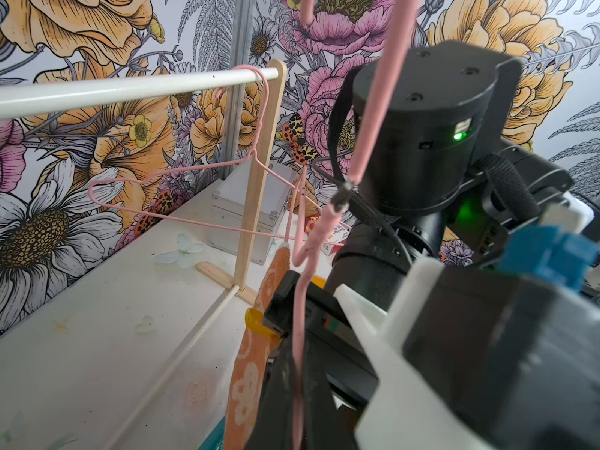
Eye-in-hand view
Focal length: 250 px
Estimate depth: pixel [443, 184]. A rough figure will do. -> 0.12 meters
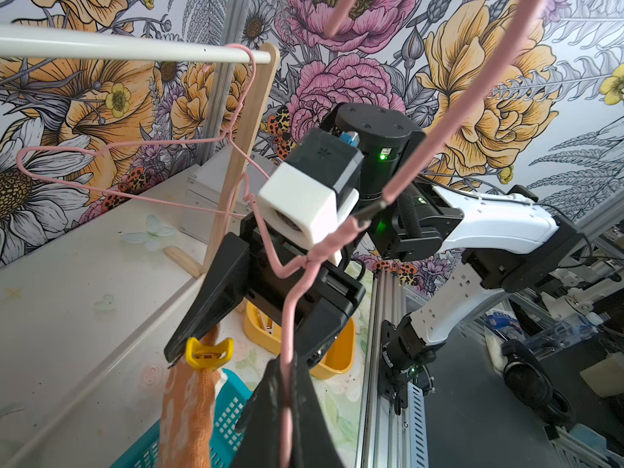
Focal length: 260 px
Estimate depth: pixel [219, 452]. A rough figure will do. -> 0.40 meters
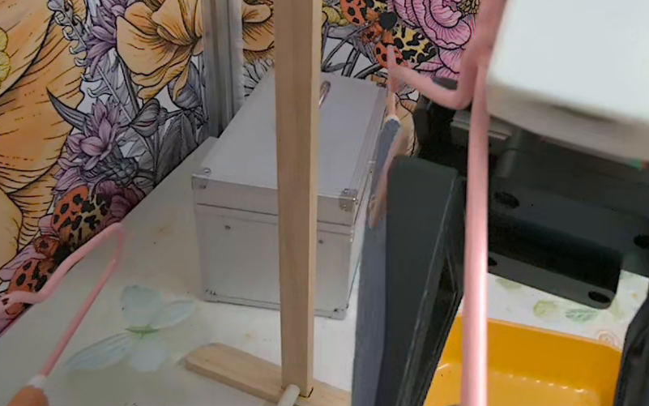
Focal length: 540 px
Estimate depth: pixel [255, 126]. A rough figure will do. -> 0.65 meters
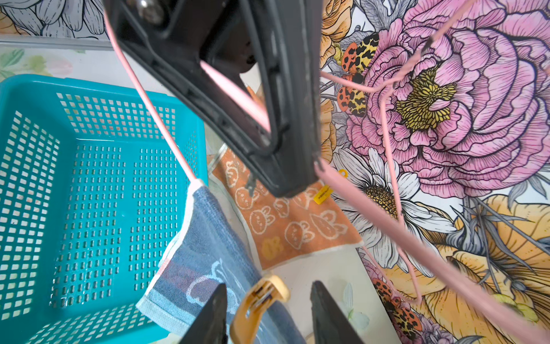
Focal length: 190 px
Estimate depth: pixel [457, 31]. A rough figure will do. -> 0.30 meters
